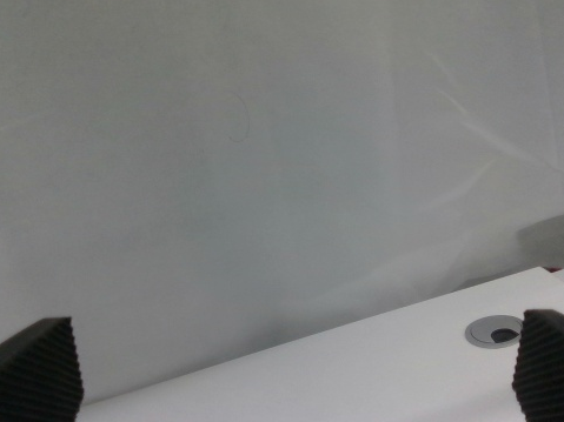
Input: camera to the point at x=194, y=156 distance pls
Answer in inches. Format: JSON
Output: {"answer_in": 21.8}
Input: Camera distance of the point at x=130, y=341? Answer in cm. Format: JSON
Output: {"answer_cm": 58.6}
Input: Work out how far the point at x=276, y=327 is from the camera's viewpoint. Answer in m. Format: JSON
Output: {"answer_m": 0.619}
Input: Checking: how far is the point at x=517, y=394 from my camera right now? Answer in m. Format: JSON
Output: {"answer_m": 0.121}
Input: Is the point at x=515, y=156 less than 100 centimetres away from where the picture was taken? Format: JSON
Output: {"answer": true}
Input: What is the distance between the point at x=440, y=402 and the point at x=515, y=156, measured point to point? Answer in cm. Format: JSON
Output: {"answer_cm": 33.2}
